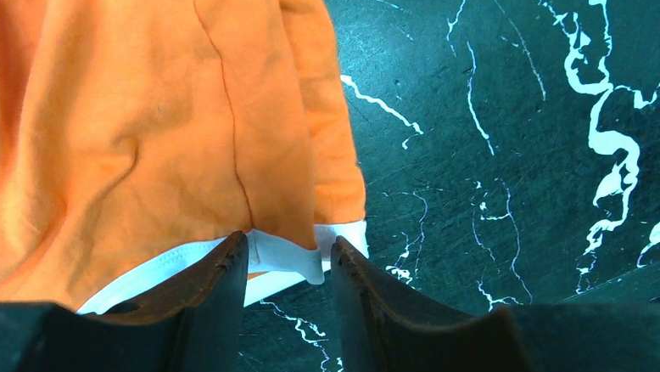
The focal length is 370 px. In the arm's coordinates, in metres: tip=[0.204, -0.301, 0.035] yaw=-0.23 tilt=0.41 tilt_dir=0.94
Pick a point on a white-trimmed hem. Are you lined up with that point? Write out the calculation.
White-trimmed hem: at (293, 264)
Going straight down, the gripper lands at: (287, 241)
Error right in the image ≈ 0.002 m
Error up in the image ≈ -0.010 m
Image right, in the arm's axes = (cos(yaw), sin(yaw)) = (cos(-0.23), sin(-0.23)) = (0.974, -0.228)
Image up, in the arm's axes = (-sin(yaw), cos(yaw)) = (0.228, 0.974)
Move = error right * image right + error up * image up = 0.002 * (0.974, -0.228) + (-0.010) * (0.228, 0.974) = (0.000, -0.010) m
New position = tip + move = (0.204, -0.301) + (0.000, -0.010) = (0.204, -0.311) m
Length of the move = sqrt(0.000^2 + (-0.010)^2) = 0.010 m
Lined up (within 0.02 m)? 0.010 < 0.02, so yes
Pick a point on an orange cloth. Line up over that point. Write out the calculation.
Orange cloth: at (146, 124)
Going straight down, the gripper lands at: (287, 241)
Error right in the image ≈ -0.047 m
Error up in the image ≈ 0.051 m
Image right, in the arm's axes = (cos(yaw), sin(yaw)) = (cos(-0.23), sin(-0.23)) = (0.974, -0.228)
Image up, in the arm's axes = (-sin(yaw), cos(yaw)) = (0.228, 0.974)
Move = error right * image right + error up * image up = -0.047 * (0.974, -0.228) + 0.051 * (0.228, 0.974) = (-0.034, 0.060) m
New position = tip + move = (0.204, -0.301) + (-0.034, 0.060) = (0.170, -0.241) m
Length of the move = sqrt((-0.034)^2 + 0.060^2) = 0.069 m
Already lined up (within 0.02 m)? 0.069 >= 0.02, so no
